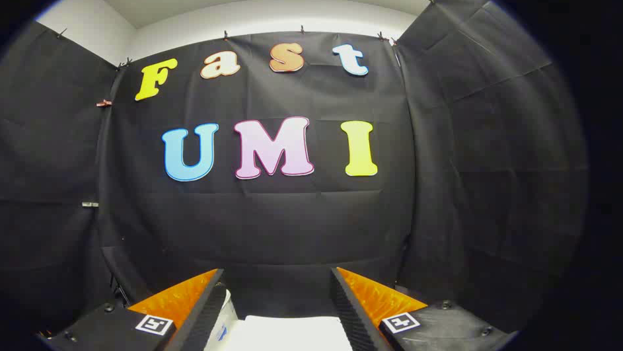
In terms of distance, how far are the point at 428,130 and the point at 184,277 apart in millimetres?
1489

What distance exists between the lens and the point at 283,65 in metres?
1.090

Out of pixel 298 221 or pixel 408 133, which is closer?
pixel 298 221

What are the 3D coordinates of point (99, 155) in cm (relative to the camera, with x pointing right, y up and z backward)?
(-129.1, 17.2, -85.1)

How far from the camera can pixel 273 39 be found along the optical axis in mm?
1153

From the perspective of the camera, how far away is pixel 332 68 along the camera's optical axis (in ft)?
3.624

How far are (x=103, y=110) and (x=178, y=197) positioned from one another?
1059 mm

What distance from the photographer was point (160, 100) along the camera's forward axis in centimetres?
98.1

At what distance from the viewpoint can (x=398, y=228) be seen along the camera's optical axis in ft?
3.127

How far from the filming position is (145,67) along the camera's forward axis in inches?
41.45

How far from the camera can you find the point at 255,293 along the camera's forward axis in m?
0.846

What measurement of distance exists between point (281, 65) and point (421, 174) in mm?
1002

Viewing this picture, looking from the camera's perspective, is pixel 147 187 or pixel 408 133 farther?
pixel 408 133

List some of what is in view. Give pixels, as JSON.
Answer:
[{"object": "small square marker", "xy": [154, 324]}, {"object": "white wall", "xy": [273, 15]}]

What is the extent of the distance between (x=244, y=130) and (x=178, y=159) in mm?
366

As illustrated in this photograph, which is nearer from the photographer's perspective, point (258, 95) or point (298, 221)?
point (298, 221)

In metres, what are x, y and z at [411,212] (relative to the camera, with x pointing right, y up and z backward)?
(0.499, -0.198, -0.972)

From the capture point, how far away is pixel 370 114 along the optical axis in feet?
3.404
